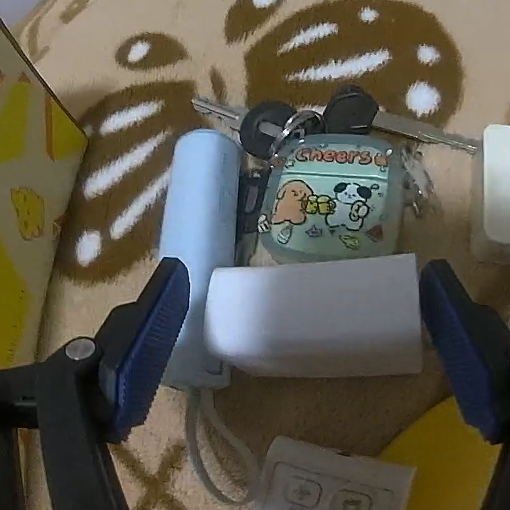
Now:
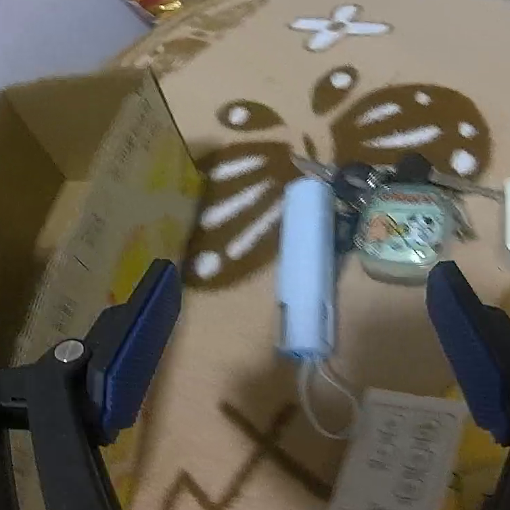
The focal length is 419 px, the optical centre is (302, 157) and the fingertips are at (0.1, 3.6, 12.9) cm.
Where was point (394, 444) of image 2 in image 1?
out of view
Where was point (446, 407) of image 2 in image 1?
[377, 476]
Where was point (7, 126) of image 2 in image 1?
out of view
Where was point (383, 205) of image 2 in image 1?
[301, 167]
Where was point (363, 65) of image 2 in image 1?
out of view
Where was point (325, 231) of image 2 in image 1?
[218, 205]
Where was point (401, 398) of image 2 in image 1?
[317, 456]
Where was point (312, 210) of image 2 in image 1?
[200, 176]
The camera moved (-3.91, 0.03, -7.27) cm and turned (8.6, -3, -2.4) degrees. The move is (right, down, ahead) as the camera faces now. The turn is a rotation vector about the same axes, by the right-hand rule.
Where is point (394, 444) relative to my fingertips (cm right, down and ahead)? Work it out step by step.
In image 1: out of view, so can't triangulate
Depth by eye ≈ 14.7 cm
Right of the camera ≈ 4.0 cm
Down from the camera ≈ 12.4 cm
Offset = (right, down, depth) - fingertips = (4.0, 12.4, 14.7) - (0.1, 3.6, 12.9) = (3.9, 8.8, 1.8) cm
Would closing now pinch that exact spot? no
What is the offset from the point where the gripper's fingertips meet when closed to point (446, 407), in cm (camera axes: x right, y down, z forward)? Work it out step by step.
In image 1: (377, 476)
Lens distortion: too large to triangulate
Depth by eye ≈ 15.0 cm
Right of the camera ≈ 6.3 cm
Down from the camera ≈ 10.8 cm
Offset = (right, down, depth) - fingertips = (6.3, 10.8, 15.0) - (0.1, 3.6, 12.9) = (6.2, 7.2, 2.1) cm
Would closing now pinch that exact spot? no
